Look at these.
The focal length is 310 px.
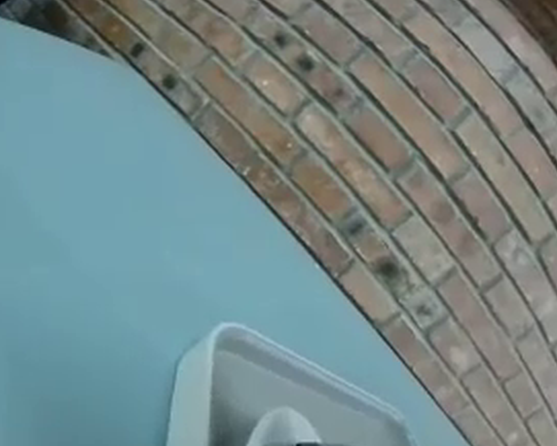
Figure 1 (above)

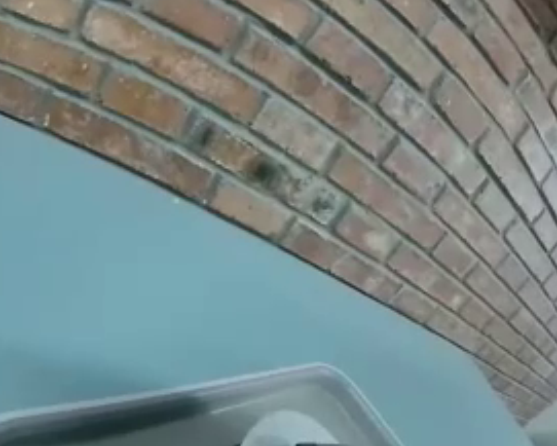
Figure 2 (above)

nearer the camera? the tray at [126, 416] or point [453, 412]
the tray at [126, 416]
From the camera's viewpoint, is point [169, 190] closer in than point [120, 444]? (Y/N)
N
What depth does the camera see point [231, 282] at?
29.5 centimetres
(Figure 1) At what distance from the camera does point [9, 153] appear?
16.5 centimetres
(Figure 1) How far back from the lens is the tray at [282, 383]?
15.9 centimetres
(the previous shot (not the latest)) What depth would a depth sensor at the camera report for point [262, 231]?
42.1 centimetres
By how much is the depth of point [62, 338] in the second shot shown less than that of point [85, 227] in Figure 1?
3.4 centimetres
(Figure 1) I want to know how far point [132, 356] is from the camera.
13.2 centimetres
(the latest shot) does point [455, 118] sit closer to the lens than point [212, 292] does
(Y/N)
N
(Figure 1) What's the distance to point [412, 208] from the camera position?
47.9 centimetres
